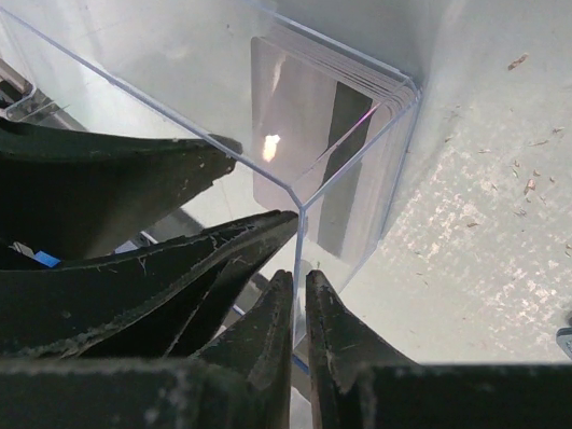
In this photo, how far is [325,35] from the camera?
0.155 meters

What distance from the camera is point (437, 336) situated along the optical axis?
22.2cm

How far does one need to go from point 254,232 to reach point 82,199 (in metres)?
0.054

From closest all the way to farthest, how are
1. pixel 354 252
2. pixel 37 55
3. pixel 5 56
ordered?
pixel 354 252
pixel 37 55
pixel 5 56

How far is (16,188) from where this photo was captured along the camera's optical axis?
12.8cm

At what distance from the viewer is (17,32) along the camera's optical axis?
33.9 centimetres

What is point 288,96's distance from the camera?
17.4cm

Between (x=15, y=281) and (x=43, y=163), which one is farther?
(x=43, y=163)

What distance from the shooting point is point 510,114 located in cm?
12.9

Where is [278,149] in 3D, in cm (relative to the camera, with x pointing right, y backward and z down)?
(-0.3, -19.8, -2.8)

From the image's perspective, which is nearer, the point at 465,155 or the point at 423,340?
the point at 465,155

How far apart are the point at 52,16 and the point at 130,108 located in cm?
7.1

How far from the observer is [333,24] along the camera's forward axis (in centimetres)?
15.1

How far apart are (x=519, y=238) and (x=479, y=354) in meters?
0.079

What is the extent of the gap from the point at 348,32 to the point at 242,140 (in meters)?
0.090

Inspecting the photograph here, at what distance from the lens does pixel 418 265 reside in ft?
0.649

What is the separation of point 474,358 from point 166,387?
21.1cm

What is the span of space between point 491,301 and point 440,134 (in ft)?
0.250

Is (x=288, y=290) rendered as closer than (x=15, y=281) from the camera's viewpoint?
No

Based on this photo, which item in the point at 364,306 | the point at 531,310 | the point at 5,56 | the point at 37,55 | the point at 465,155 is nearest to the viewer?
the point at 465,155

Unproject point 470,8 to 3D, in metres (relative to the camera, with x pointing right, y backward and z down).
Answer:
(0.048, -0.118, -0.053)

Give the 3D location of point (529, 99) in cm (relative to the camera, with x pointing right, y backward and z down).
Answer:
(6.6, -12.3, -3.1)

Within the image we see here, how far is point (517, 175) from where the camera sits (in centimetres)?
13.9
